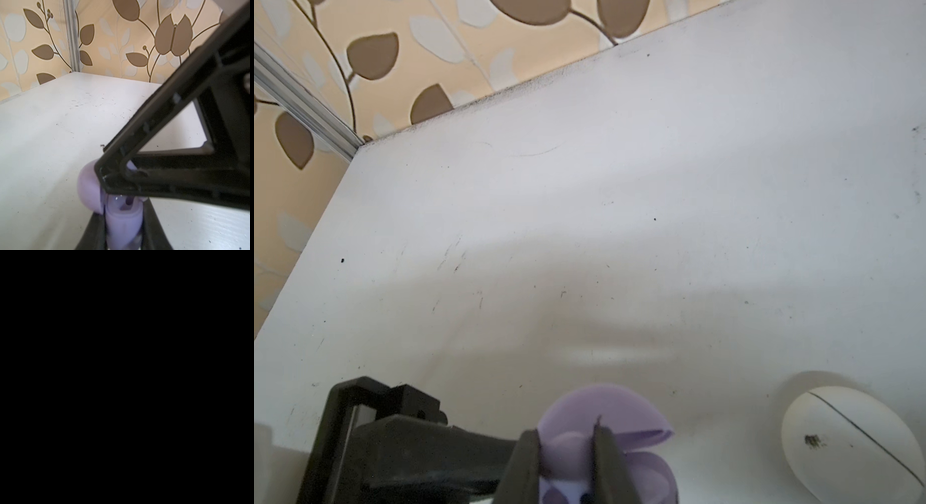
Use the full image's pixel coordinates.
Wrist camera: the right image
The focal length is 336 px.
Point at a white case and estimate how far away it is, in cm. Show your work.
Location: (852, 451)
Opposite edges: (812, 494), (894, 412)
Span in the image = sqrt((894 - 812)^2 + (494 - 412)^2) = 116 px
Physical span: about 4.9 cm
Depth = focal length * physical span / span in the image = 336 * 4.9 / 116 = 14.2 cm
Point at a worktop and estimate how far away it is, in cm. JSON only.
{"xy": [644, 200], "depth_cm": 28.4}
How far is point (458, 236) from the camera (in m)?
0.364
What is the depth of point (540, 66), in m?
0.479
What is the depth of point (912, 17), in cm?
26.3
